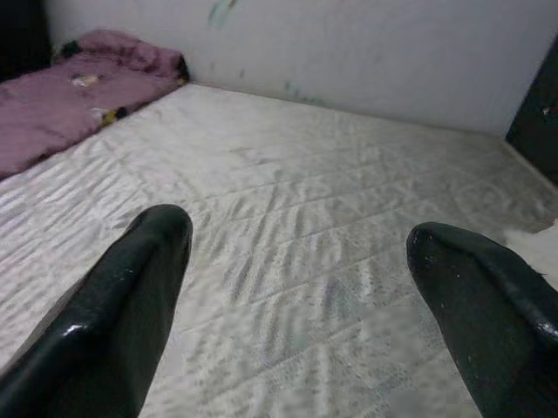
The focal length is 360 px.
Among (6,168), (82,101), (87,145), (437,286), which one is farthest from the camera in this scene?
(82,101)

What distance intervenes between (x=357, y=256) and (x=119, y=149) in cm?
63.3

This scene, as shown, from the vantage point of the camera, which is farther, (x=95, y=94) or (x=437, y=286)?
(x=95, y=94)

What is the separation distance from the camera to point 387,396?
43.2cm

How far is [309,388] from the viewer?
42.7 centimetres

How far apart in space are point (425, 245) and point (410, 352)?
0.46 meters

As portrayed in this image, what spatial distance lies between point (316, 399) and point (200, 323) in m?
0.18

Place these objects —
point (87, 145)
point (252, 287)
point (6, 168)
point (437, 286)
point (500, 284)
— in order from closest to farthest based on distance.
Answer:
point (500, 284)
point (437, 286)
point (252, 287)
point (6, 168)
point (87, 145)

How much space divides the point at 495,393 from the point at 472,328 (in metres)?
0.01

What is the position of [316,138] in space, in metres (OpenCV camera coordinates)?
(0.106, -0.215, 1.093)

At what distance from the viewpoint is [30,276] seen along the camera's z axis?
0.52 m

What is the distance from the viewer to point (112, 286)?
0.206ft

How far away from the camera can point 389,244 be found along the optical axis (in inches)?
27.26

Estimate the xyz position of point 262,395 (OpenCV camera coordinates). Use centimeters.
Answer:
(-2.2, 21.9, 41.2)

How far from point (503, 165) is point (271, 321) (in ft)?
3.22

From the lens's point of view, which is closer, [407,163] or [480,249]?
[480,249]

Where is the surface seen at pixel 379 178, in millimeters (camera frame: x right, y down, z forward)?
(257, -80, 928)

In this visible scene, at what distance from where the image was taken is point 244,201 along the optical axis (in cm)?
74.6

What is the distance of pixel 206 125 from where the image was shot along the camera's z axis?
1066mm

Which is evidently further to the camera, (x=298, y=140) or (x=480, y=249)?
(x=298, y=140)

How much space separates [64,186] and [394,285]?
2.183 feet

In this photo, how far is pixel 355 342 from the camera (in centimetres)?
49.1

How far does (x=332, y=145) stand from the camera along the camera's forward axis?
1.06 metres
